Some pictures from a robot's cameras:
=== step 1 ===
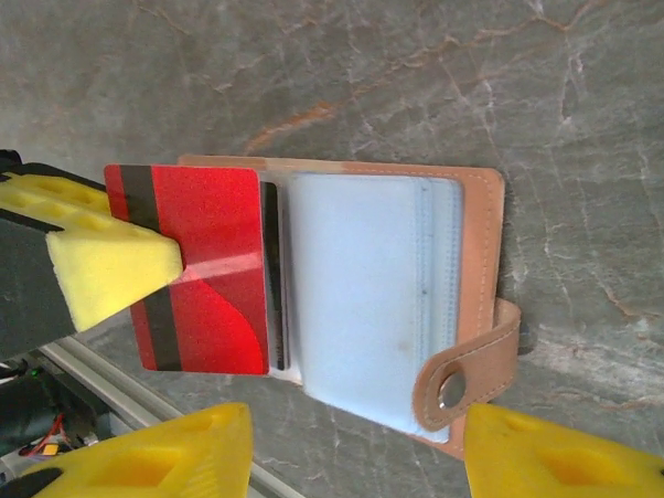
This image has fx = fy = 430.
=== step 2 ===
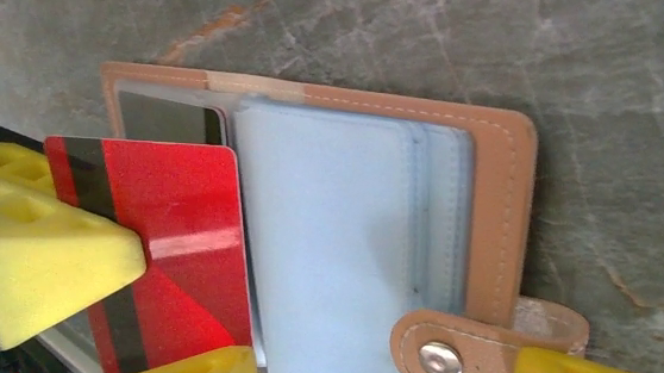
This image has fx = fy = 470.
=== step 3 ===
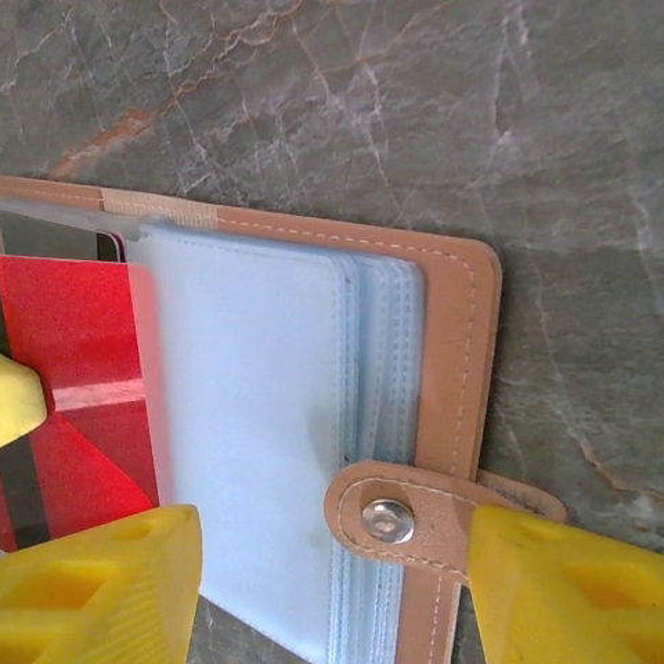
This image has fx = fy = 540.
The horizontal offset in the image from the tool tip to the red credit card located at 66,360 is 6.2cm left.
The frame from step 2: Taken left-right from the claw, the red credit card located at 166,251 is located 6.4cm left.
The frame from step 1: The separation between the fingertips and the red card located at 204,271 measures 9.3cm.
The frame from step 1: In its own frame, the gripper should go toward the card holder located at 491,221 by 4.0cm right and 2.6cm up.
